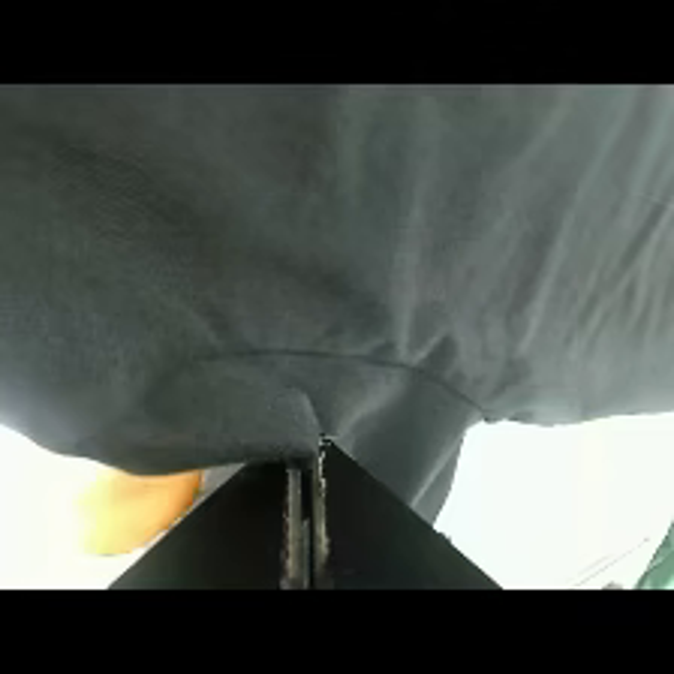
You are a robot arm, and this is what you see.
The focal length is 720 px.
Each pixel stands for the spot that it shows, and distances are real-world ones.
A straight line from the point at (34,573) to the point at (37,516) would be 1.7 cm long.
The camera is separated from the point at (70,552) by 17.4 cm.
Comparing how far the point at (170,503) and the point at (46,473) are from the camera, the farther is the point at (170,503).
The z-distance from the camera to the point at (34,573) is 16.9 cm.
The point at (31,476) is at a depth of 15.7 cm.
The estimated distance from the point at (170,503) to the point at (31,476) is 4.2 cm.
The estimated distance from the point at (46,473) to the point at (70,552) is 2.6 cm.
